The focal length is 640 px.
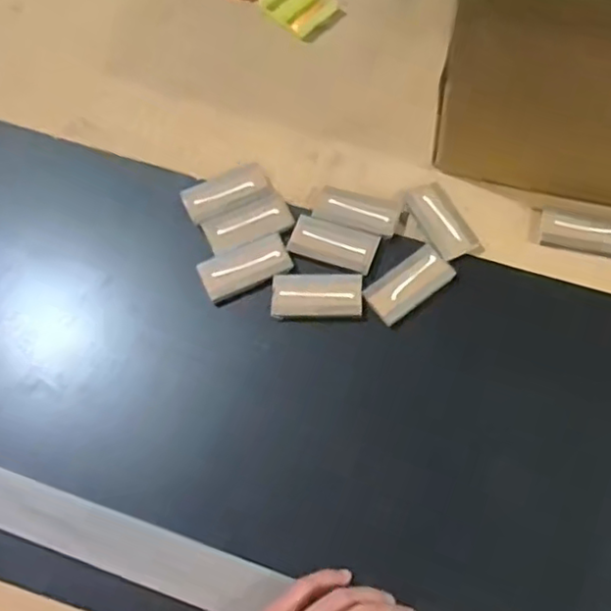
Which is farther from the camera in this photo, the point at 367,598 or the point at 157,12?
the point at 157,12

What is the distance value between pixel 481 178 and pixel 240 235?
0.235m

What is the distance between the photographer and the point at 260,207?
613mm

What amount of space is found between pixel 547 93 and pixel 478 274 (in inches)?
6.54

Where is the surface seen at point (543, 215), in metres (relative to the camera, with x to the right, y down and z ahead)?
(0.230, -0.087, 0.586)

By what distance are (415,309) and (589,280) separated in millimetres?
165

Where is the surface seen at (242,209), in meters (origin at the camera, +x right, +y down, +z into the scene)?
(-0.056, -0.090, 0.614)

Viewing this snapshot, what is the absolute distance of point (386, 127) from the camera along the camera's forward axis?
2.862 feet

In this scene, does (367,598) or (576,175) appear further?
(576,175)

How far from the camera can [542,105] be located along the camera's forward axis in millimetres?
527

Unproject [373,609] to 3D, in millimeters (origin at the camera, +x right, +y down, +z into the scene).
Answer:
(48, 207, 432)

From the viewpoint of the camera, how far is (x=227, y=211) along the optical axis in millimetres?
617

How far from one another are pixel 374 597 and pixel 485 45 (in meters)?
0.430

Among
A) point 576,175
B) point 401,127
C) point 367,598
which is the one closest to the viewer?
point 367,598

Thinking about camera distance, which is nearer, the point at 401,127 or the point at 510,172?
the point at 510,172

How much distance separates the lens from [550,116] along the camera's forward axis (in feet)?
1.753

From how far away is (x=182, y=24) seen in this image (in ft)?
2.624

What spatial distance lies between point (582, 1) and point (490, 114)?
0.373ft

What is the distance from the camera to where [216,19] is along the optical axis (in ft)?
2.571

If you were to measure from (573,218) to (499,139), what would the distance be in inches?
4.16

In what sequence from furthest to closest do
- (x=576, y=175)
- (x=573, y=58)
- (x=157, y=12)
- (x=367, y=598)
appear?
(x=157, y=12) → (x=576, y=175) → (x=573, y=58) → (x=367, y=598)

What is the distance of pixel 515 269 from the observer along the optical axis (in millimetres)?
564

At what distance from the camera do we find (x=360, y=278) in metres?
0.581
